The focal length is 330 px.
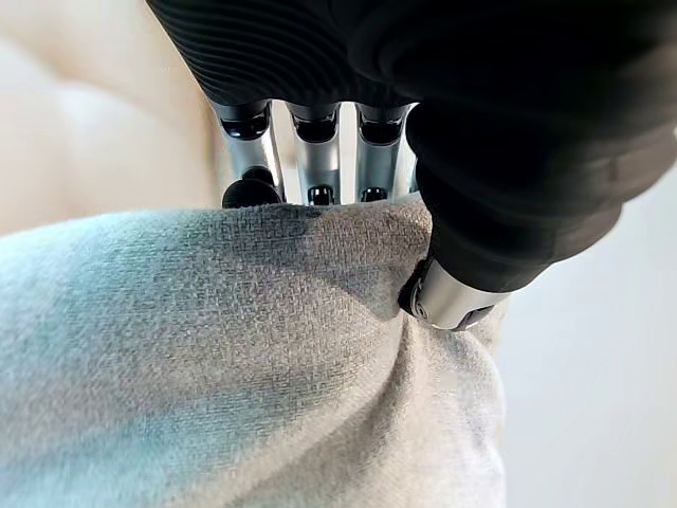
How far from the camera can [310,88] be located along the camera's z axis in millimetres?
82

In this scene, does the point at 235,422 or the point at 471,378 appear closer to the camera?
the point at 235,422

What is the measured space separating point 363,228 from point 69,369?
0.307ft

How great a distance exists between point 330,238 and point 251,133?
0.058 meters

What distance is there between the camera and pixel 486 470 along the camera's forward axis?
0.385 ft

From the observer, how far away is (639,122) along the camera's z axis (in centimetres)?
4.2

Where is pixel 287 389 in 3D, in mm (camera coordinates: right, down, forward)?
(-15, 30, 83)

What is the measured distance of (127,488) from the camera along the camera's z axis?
9.4cm

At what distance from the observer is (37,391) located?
0.309 ft

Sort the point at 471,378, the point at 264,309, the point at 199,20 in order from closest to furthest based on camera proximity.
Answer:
the point at 199,20 < the point at 264,309 < the point at 471,378

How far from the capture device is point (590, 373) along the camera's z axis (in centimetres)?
62.7

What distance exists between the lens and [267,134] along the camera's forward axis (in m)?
0.126

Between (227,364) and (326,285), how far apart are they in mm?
33

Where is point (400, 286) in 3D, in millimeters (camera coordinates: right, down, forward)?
(15, 4, 91)

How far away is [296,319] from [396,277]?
2.9 centimetres

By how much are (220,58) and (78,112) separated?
1.308ft

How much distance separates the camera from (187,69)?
1.634ft

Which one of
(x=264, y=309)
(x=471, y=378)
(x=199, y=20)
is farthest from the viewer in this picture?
(x=471, y=378)

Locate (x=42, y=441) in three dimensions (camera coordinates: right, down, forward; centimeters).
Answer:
(-8.5, 4.8, 9.3)

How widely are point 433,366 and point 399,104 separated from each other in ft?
0.275

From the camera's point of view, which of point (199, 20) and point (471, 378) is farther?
point (471, 378)

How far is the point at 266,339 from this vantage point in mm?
82
